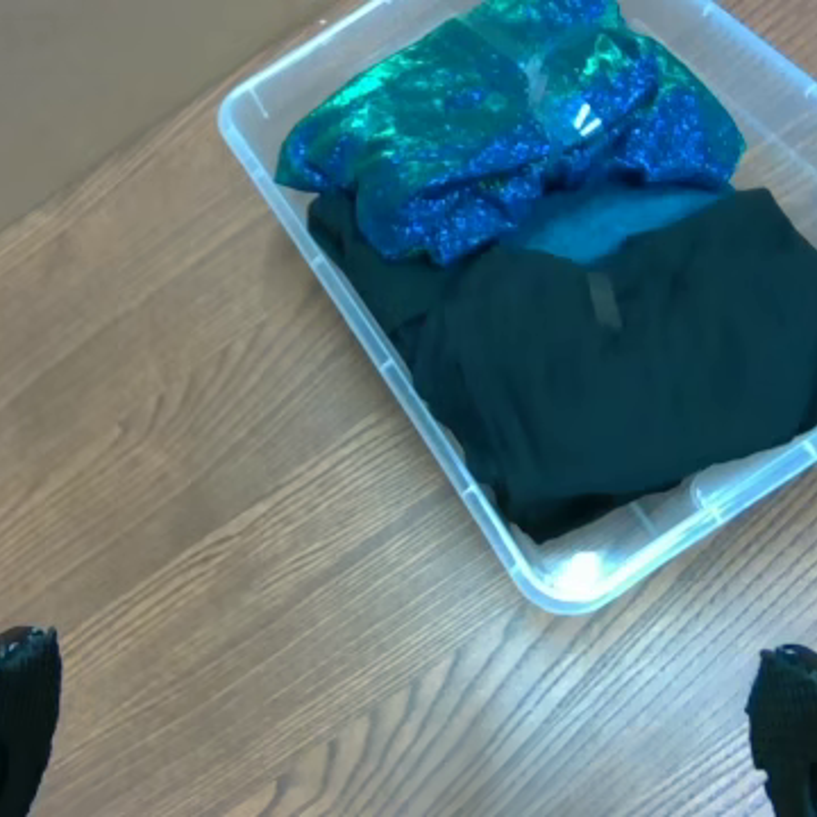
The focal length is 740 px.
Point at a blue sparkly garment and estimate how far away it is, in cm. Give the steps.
Position in the image: (536, 100)
Edges: (281, 182), (688, 70)
Size in pixels = sqrt((688 - 281)**2 + (182 - 70)**2) = 422 px
Actual size ~ 24.8 cm
Depth = focal length * actual size / size in pixels = 740 * 24.8 / 422 = 43.5 cm
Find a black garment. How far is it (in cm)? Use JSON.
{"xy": [643, 364], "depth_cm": 34.9}
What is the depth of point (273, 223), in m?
0.60
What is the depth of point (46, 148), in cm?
63.4
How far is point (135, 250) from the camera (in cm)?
62.3
